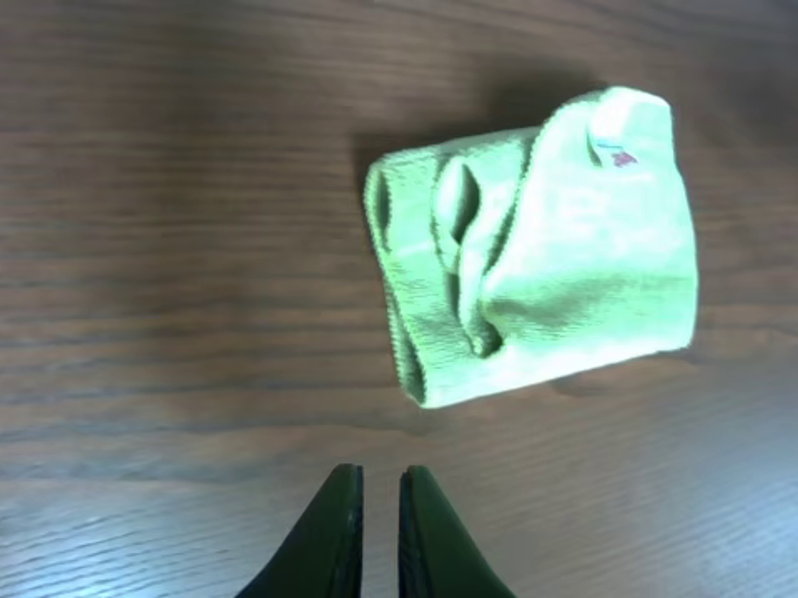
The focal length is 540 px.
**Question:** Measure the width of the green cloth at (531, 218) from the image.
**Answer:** Something like 10.9 centimeters.

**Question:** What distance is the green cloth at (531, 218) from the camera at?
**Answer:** It's about 22.6 centimeters away.

